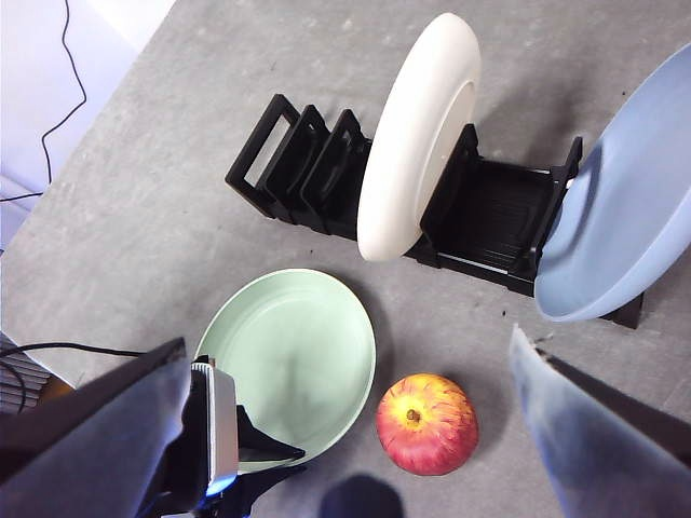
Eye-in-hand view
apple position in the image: (427, 424)
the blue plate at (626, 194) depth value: 0.36 metres
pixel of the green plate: (292, 351)
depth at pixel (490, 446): 0.38 metres
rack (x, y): (497, 221)
